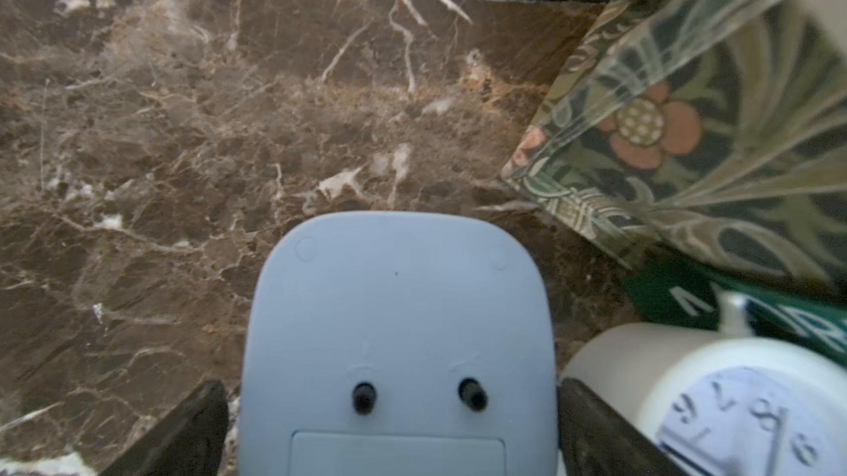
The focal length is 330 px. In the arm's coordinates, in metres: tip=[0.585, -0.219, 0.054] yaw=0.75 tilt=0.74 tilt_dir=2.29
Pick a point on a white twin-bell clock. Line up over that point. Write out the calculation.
White twin-bell clock: at (743, 418)
Going straight down, the gripper lands at: (390, 399)
Gap right in the image ≈ 0.101 m
Gap up in the image ≈ -0.006 m
Image right, in the arm's axes = (cos(yaw), sin(yaw)) = (cos(0.75), sin(0.75)) = (0.732, 0.682)
Image up, in the arm's axes = (-sin(yaw), cos(yaw)) = (-0.682, 0.732)
Move = gap right * image right + gap up * image up = 0.101 * (0.732, 0.682) + (-0.006) * (-0.682, 0.732) = (0.078, 0.064) m
Target = tip + move = (0.585, -0.219) + (0.078, 0.064) = (0.663, -0.155) m
Length of the move = sqrt(0.078^2 + 0.064^2) = 0.101 m
Already lined up (within 0.02 m)? 0.101 >= 0.02, so no
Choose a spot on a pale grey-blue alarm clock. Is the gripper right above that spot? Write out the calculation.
Pale grey-blue alarm clock: at (396, 305)
Going straight down, the gripper lands at: (390, 399)
Gap right in the image ≈ 0.003 m
Gap up in the image ≈ 0.025 m
Image right, in the arm's axes = (cos(yaw), sin(yaw)) = (cos(0.75), sin(0.75)) = (0.732, 0.682)
Image up, in the arm's axes = (-sin(yaw), cos(yaw)) = (-0.682, 0.732)
Move = gap right * image right + gap up * image up = 0.003 * (0.732, 0.682) + 0.025 * (-0.682, 0.732) = (-0.015, 0.020) m
Target = tip + move = (0.585, -0.219) + (-0.015, 0.020) = (0.570, -0.199) m
Length of the move = sqrt((-0.015)^2 + 0.020^2) = 0.025 m
Lined up (within 0.02 m)? 0.025 >= 0.02, so no
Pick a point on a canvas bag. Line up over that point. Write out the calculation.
Canvas bag: at (691, 120)
Going straight down, the gripper lands at: (390, 399)
Gap right in the image ≈ 0.071 m
Gap up in the image ≈ 0.063 m
Image right, in the arm's axes = (cos(yaw), sin(yaw)) = (cos(0.75), sin(0.75)) = (0.732, 0.682)
Image up, in the arm's axes = (-sin(yaw), cos(yaw)) = (-0.682, 0.732)
Move = gap right * image right + gap up * image up = 0.071 * (0.732, 0.682) + 0.063 * (-0.682, 0.732) = (0.009, 0.095) m
Target = tip + move = (0.585, -0.219) + (0.009, 0.095) = (0.594, -0.124) m
Length of the move = sqrt(0.009^2 + 0.095^2) = 0.095 m
Already lined up (within 0.02 m)? 0.095 >= 0.02, so no
